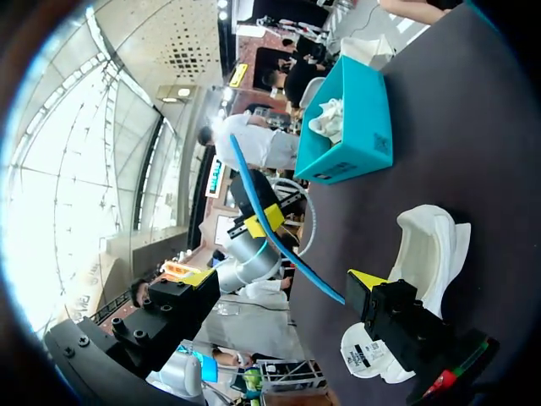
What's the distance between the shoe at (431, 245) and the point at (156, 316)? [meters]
Approx. 0.266 meters.
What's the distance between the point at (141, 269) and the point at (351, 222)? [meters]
Approx. 6.198 meters.
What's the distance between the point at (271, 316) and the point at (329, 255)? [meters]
Approx. 0.577 meters.
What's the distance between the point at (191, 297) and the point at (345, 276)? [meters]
Approx. 0.469 meters.
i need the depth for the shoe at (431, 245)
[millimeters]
Approx. 163 millimeters.
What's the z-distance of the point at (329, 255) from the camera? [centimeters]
Approx. 57.9 centimeters.
